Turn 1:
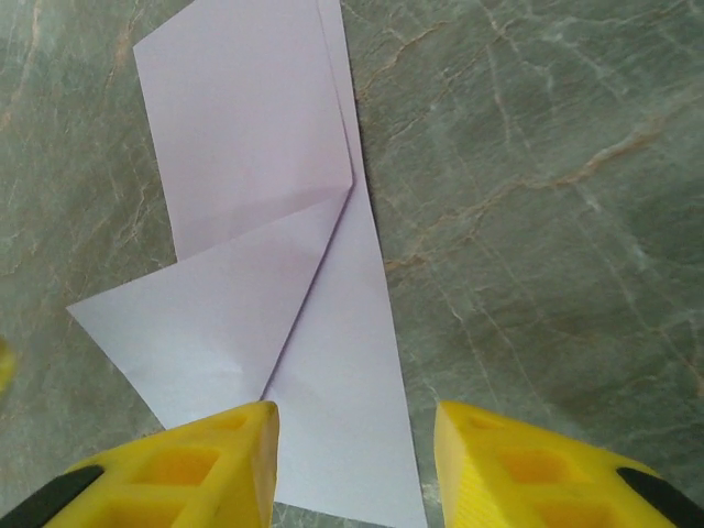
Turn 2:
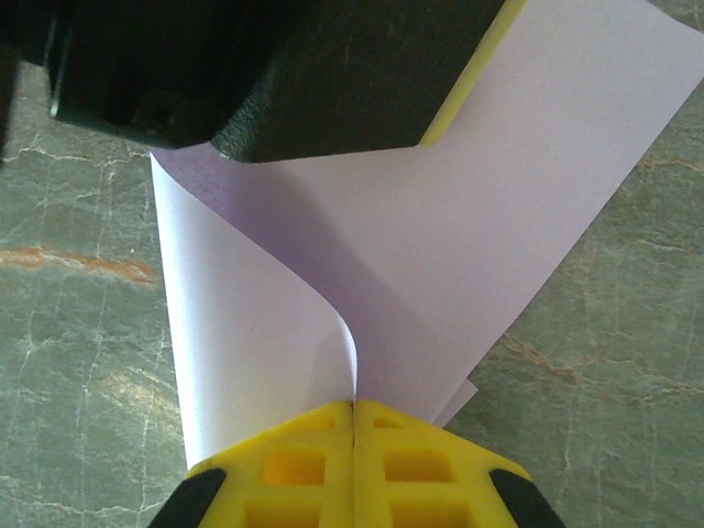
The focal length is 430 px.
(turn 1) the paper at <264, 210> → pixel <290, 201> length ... 14 mm.
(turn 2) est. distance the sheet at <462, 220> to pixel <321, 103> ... 57 mm.
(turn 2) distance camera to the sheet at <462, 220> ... 108 mm.
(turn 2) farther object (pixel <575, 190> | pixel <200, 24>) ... Pixel <575, 190>.
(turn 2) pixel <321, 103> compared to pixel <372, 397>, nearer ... Pixel <321, 103>.
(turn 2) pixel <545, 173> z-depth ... 106 mm.
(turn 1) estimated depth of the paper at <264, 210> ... 160 mm.
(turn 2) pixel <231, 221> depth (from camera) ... 114 mm.
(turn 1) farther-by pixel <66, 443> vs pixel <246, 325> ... 106 mm.
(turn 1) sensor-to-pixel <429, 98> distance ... 120 mm.
